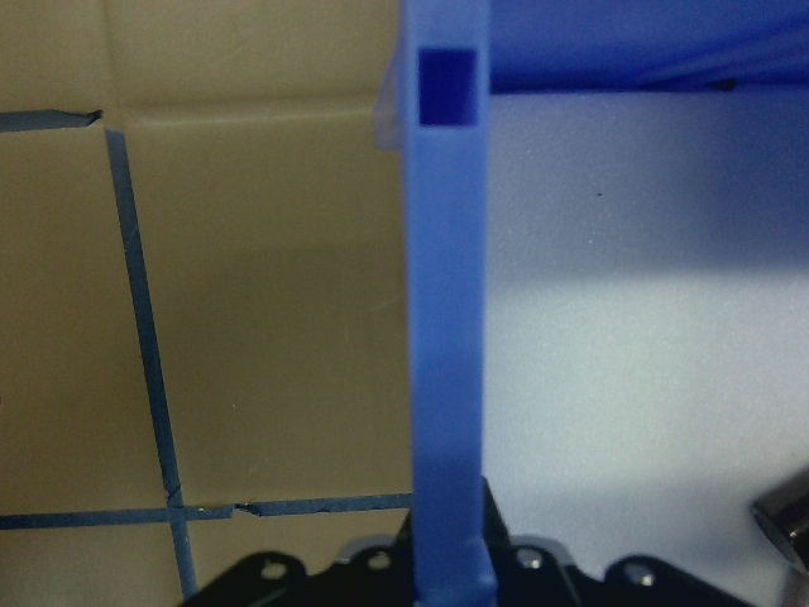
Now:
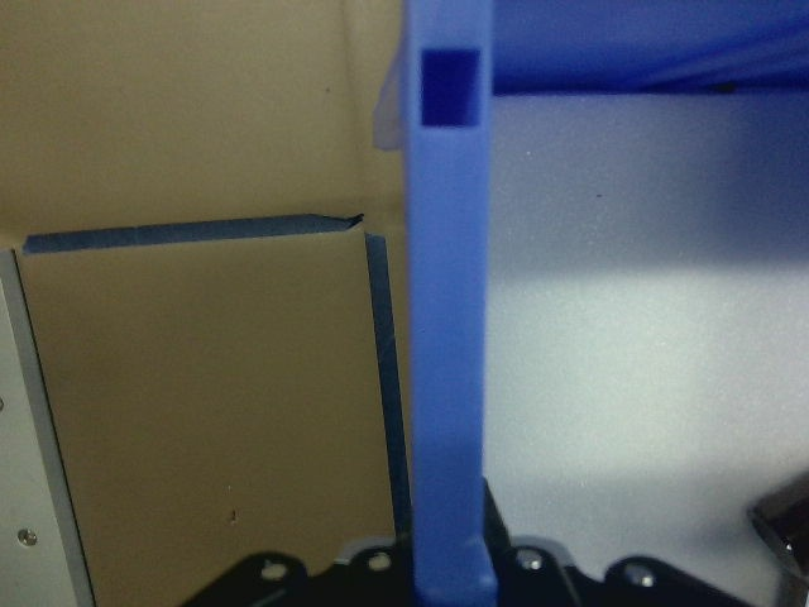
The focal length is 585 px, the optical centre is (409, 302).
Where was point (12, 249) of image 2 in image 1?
out of view
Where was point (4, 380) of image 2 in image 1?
out of view
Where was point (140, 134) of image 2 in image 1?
out of view
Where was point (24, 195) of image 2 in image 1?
out of view
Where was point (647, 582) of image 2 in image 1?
on the gripper
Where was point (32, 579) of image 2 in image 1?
out of view
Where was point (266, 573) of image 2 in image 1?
on the gripper
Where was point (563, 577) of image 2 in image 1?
on the gripper
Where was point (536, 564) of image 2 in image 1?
on the gripper
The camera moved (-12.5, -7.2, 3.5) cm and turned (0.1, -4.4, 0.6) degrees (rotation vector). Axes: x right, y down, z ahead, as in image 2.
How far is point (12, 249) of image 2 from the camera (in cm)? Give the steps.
Same point in image 1: out of view, so can't triangulate
Estimated depth ≈ 30.0 cm
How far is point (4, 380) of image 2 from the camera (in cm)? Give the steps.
Same point in image 1: out of view, so can't triangulate
Estimated depth ≈ 31.4 cm
